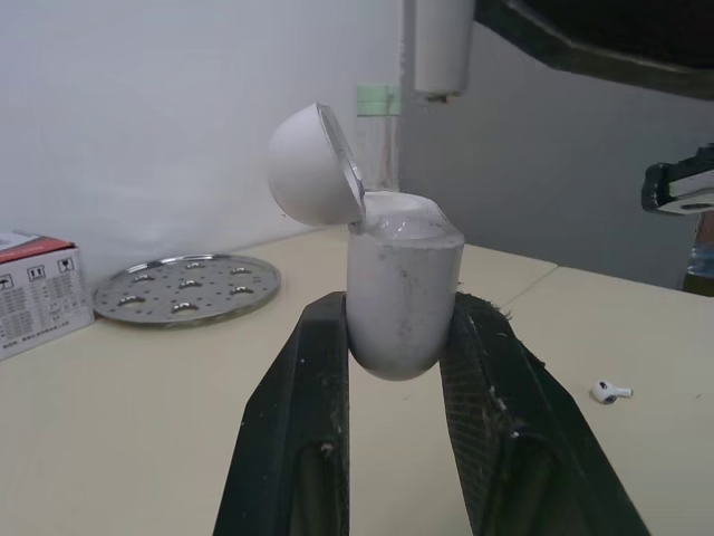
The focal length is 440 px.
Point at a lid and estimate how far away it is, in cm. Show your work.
Pixel: (314, 172)
Opposite edges: (289, 117), (332, 225)
Span in the image = sqrt((332 - 289)**2 + (225 - 117)**2) = 116 px
Physical span ~ 2.0 cm
Distance from the camera = focal length * physical span / span in the image = 440 * 2.0 / 116 = 7.6 cm
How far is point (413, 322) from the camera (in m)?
0.079
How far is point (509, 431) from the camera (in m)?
0.060
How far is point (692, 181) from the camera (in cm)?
12.5
